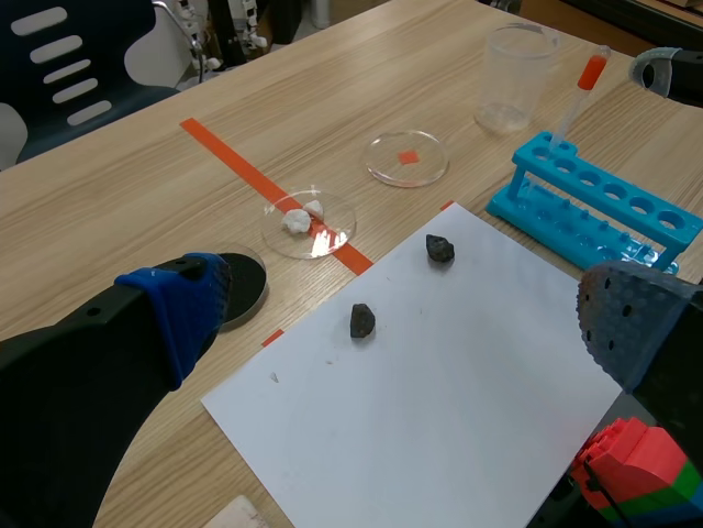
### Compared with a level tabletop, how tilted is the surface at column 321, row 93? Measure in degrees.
0°

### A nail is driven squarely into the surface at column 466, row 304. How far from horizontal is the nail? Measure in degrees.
90°

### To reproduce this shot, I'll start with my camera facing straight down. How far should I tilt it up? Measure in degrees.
38°

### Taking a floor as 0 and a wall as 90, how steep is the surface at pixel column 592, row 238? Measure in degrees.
5°

